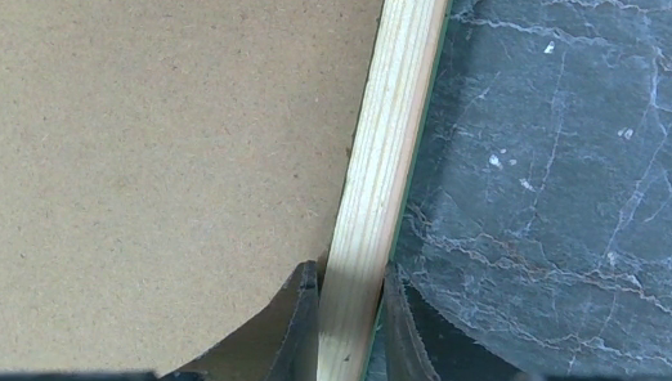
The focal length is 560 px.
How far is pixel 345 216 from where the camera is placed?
0.14 meters

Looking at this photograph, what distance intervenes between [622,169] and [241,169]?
0.10 meters

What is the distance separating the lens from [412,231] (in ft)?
0.52

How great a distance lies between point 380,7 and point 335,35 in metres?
0.01

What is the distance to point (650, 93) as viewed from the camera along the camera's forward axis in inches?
5.61

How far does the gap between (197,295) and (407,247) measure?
0.06 meters

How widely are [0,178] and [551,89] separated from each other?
16.5 cm

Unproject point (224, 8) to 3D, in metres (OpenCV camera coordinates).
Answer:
(-0.031, -0.050, 0.156)

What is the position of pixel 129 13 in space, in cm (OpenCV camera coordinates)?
(-5.9, -5.0, 16.2)

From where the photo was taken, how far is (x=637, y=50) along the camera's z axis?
14.3 cm

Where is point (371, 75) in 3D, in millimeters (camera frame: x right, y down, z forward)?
(9, -29, 141)

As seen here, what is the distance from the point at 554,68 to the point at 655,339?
0.08 metres

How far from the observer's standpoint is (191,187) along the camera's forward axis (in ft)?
0.53

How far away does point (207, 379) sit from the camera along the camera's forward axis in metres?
0.07

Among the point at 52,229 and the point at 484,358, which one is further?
the point at 52,229

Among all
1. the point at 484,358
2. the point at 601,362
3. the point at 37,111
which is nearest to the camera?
the point at 484,358

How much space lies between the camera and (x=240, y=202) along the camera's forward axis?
0.16m

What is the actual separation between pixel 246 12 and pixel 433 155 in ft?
0.21

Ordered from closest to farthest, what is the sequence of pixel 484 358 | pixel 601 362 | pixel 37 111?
1. pixel 484 358
2. pixel 601 362
3. pixel 37 111

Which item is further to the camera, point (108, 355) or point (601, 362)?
point (108, 355)

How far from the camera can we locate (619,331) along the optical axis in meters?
0.15

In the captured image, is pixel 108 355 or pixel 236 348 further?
pixel 108 355

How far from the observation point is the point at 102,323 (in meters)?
0.17
